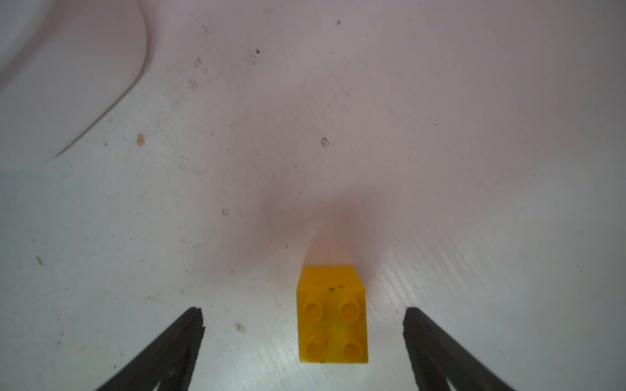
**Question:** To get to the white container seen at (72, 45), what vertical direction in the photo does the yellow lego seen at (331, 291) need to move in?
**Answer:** up

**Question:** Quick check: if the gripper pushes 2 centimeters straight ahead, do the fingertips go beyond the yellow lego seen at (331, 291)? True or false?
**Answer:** True.

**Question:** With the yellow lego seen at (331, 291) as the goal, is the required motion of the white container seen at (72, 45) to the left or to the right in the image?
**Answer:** right

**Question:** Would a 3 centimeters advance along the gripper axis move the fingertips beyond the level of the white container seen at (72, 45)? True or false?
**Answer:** False.

